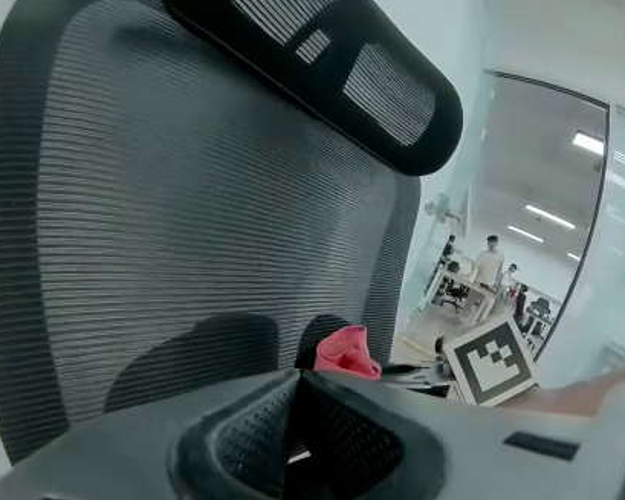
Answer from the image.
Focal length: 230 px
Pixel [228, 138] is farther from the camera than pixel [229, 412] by 9.5 cm.
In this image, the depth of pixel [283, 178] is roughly 19.9 cm.
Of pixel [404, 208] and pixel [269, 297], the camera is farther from pixel [404, 208].
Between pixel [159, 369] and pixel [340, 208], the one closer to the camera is pixel [159, 369].
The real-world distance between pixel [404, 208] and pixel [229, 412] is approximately 37.0 cm.
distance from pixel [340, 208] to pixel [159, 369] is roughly 22.7 cm
